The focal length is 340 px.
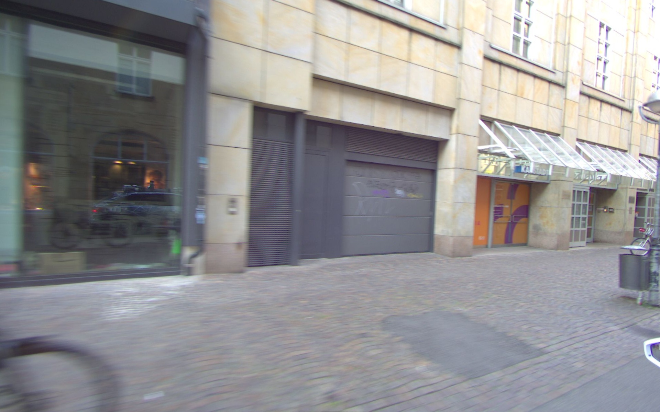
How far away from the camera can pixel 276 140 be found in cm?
691

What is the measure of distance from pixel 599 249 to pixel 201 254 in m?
13.5

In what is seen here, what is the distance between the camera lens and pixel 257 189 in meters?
6.77

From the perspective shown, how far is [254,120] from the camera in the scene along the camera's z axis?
22.0 ft

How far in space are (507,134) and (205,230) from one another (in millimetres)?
9066

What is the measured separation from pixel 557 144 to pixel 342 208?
7.76m

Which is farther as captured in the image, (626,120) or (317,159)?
(626,120)

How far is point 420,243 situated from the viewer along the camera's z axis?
31.9 feet

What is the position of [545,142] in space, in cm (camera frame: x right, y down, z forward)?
(723, -214, 1151)

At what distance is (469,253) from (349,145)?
4615mm

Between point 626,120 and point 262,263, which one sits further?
point 626,120

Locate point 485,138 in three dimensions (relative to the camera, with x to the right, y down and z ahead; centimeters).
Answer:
(455, -201, 1006)

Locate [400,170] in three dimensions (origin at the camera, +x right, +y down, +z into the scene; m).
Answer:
(1.86, -0.99, 9.18)

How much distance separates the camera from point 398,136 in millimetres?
8954

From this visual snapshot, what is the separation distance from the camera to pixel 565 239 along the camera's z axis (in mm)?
12171

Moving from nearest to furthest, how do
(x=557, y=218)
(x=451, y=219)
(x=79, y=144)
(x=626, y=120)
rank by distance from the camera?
(x=451, y=219)
(x=79, y=144)
(x=557, y=218)
(x=626, y=120)

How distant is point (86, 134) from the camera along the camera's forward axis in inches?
426

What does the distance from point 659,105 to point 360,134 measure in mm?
5458

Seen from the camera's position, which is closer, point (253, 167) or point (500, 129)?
point (253, 167)

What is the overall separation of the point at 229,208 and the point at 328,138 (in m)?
2.93

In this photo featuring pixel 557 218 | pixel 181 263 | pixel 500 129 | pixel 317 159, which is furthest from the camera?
pixel 557 218

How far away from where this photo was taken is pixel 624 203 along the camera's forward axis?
14.4 meters

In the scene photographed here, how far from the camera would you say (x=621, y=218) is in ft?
47.3
